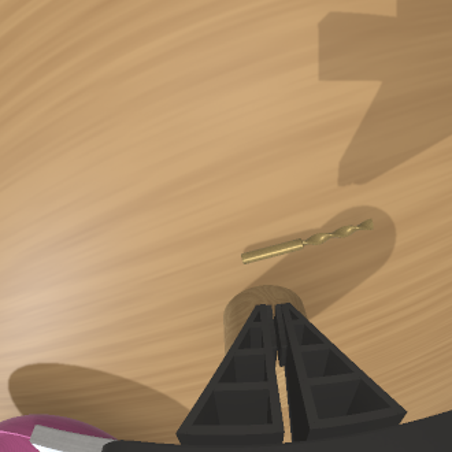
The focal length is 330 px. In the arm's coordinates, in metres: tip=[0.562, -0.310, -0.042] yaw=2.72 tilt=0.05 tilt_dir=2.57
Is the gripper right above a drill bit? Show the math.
Drill bit: pixel (299, 243)
Spot straight below the gripper: (261, 259)
Error right in the image ≈ 0.018 m
Error up in the image ≈ 0.007 m
Image right, in the arm's axes = (cos(yaw), sin(yaw)) = (cos(2.72), sin(2.72)) = (-0.912, 0.409)
Image up, in the arm's axes = (-sin(yaw), cos(yaw)) = (-0.409, -0.912)
Move = error right × image right + error up × image up = 0.018 × (-0.912, 0.409) + 0.007 × (-0.409, -0.912) = (-0.019, 0.001) m
Target = tip + move = (0.562, -0.310) + (-0.019, 0.001) = (0.543, -0.309) m
Length of the move = √((-0.019)² + 0.001²) = 0.019 m
Lined up (within 0.02 m)? 0.019 < 0.02, so yes
